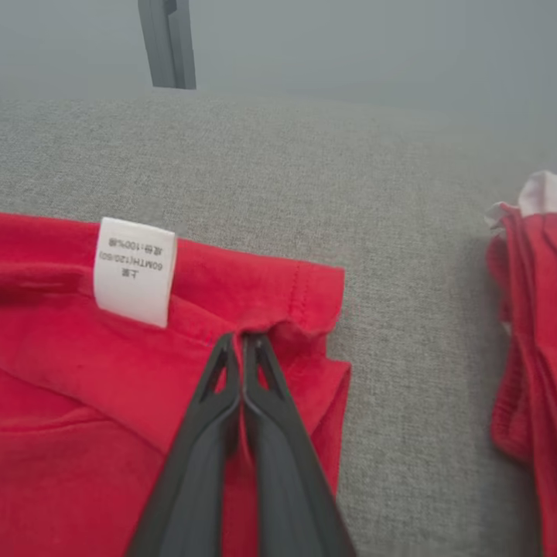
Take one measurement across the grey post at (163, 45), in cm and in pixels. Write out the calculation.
Real size ≈ 7.3 cm
Endpoints: (145, 47), (192, 42)
Apparent size = √((192 − 145)² + (47 − 42)²) = 47 px
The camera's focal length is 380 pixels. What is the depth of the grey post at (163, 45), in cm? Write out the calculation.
Depth = focal length × real size ÷ apparent size = 380 × 7.3 ÷ 47 = 59.0 cm
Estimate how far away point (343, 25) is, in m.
0.497
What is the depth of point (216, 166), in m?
0.231
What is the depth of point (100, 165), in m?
0.232
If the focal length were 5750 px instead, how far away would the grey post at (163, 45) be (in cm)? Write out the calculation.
Depth = focal length × real size ÷ apparent size = 5750 × 7.3 ÷ 47 = 893.1 cm
